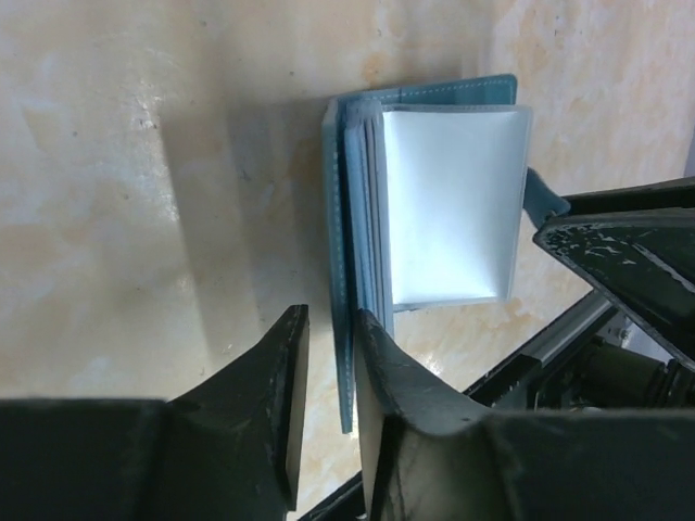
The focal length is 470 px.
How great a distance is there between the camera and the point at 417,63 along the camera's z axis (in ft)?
0.69

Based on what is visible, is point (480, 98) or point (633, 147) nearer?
point (480, 98)

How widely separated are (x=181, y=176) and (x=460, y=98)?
0.11m

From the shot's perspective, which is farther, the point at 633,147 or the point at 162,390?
the point at 633,147

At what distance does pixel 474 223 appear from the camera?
17.8 centimetres

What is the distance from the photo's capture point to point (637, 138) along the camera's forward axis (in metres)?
0.43

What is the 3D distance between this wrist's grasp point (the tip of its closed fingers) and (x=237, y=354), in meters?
0.05

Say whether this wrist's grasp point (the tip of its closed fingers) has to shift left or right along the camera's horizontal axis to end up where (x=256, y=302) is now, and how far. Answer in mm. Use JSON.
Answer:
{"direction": "left", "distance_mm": 30}

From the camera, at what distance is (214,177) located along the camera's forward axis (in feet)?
0.52

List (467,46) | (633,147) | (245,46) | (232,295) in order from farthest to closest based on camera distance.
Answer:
(633,147), (467,46), (232,295), (245,46)

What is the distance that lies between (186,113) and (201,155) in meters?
0.01

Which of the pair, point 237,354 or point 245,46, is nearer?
point 245,46

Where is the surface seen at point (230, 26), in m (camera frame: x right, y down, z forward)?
(-0.038, -0.075, 0.148)

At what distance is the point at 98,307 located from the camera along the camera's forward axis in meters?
0.14

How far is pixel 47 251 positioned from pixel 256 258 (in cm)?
7.1

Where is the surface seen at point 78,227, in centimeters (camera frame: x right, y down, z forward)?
(-7.8, -1.0, 13.2)

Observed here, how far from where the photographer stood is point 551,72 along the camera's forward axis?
11.60 inches

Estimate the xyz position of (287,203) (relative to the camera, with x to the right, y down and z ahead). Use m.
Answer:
(-0.024, -0.022, 0.182)

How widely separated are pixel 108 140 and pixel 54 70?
2.2cm

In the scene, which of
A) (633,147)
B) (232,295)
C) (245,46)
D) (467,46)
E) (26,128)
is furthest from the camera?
(633,147)

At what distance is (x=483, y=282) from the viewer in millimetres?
189

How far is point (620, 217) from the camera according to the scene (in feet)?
0.62

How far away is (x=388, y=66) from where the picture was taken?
19.9cm

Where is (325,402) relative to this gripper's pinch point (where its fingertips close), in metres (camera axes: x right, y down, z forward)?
(-0.005, 0.050, 0.079)

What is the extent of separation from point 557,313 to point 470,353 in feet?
0.43

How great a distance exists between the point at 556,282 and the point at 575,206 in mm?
187

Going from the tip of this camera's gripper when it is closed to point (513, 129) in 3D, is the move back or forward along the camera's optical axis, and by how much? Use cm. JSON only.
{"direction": "forward", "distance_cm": 1.9}
